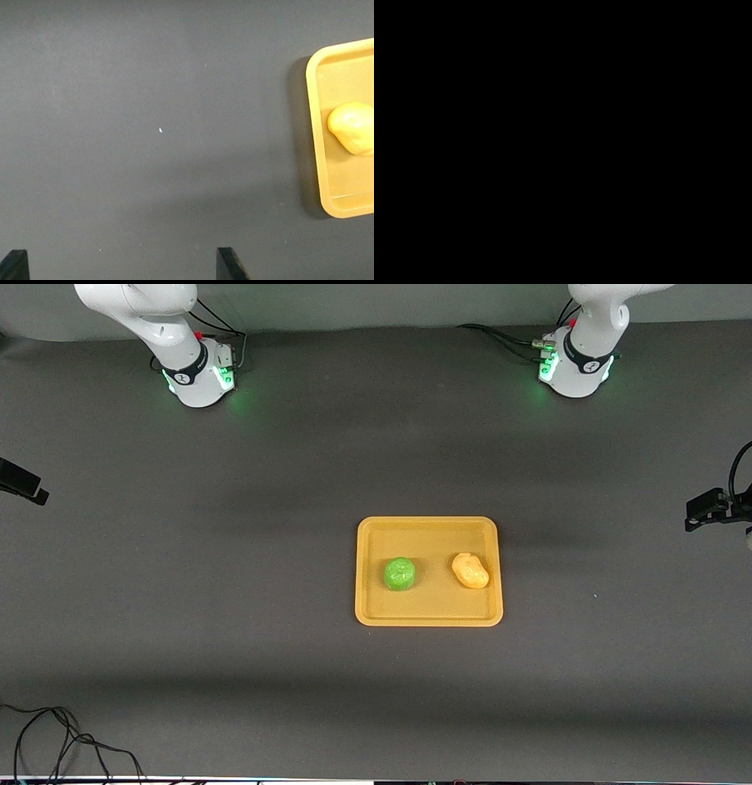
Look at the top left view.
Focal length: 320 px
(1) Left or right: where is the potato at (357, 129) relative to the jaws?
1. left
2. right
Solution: 2
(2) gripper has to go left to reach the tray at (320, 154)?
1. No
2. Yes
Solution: 1
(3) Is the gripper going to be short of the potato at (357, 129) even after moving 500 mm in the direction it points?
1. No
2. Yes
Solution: 1
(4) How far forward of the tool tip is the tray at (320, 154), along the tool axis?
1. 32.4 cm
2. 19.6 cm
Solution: 1
